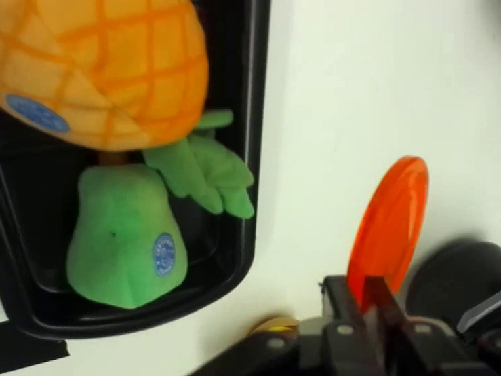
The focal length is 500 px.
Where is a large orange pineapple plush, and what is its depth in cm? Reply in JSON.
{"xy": [91, 65], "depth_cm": 15.8}
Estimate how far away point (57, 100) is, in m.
0.166
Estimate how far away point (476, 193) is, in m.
0.452
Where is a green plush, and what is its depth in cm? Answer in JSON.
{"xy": [127, 262], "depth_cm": 24.8}
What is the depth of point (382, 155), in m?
0.371
